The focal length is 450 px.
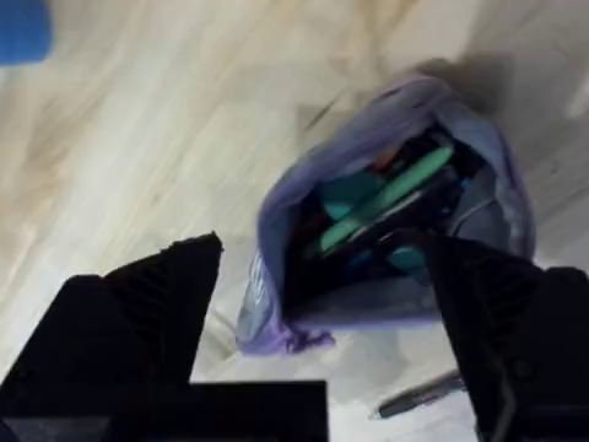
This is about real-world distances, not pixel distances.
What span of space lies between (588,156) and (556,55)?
0.06m

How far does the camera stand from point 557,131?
0.744 ft

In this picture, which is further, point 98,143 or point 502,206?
point 98,143

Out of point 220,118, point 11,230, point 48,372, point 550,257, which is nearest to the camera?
point 48,372

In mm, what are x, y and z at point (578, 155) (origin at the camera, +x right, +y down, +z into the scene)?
(149, -35, 227)

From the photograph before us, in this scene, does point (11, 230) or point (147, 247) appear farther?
point (11, 230)

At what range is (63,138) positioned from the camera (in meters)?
0.41

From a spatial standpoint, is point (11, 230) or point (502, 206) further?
point (11, 230)

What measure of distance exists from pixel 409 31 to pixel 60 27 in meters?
0.27

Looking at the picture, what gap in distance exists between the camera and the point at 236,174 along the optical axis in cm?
33.7

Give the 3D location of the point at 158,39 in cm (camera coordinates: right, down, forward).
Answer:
(-9.4, -12.7, 31.7)

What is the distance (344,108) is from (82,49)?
21.8 centimetres

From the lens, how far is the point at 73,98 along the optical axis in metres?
0.38

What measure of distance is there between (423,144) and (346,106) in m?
0.06

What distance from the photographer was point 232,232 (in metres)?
0.36

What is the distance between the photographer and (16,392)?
112mm

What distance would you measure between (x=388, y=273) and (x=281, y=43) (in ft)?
0.51

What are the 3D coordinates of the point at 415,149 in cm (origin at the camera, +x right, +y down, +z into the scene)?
(6.5, -3.8, 23.6)

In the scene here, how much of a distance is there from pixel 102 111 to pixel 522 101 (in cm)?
31.2

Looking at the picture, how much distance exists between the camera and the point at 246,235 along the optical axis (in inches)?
14.08

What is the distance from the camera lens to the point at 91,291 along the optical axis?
0.15m

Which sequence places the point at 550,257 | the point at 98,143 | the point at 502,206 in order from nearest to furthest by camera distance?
the point at 502,206
the point at 550,257
the point at 98,143

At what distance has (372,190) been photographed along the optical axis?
0.827 ft
